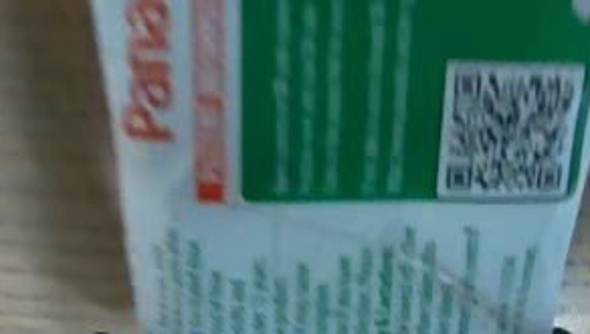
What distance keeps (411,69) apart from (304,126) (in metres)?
0.012

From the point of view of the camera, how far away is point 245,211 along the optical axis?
0.068 meters

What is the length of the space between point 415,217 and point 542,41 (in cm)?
2.2

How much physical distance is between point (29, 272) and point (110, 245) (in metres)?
0.015

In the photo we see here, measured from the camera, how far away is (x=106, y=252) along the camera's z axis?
106 mm

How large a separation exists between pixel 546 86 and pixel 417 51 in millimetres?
13

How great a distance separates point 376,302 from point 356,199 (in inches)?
0.51

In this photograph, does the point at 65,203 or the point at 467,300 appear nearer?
the point at 467,300

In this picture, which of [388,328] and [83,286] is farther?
[83,286]

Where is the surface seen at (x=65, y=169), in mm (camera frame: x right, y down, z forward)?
(-35, 0, 102)

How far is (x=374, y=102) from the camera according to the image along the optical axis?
0.064m

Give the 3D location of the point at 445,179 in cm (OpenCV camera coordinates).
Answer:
(1.5, 0.1, 6.7)

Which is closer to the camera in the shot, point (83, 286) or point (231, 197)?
point (231, 197)

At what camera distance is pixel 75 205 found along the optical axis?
0.104 metres

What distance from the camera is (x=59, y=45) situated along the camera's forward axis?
0.310 ft

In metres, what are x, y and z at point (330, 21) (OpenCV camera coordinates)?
(0.003, -0.014, 0.061)

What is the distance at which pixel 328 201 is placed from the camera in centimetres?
6.8

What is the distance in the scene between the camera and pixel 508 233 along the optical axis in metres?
0.070

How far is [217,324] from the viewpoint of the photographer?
2.92 inches

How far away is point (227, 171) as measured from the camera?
2.62 inches
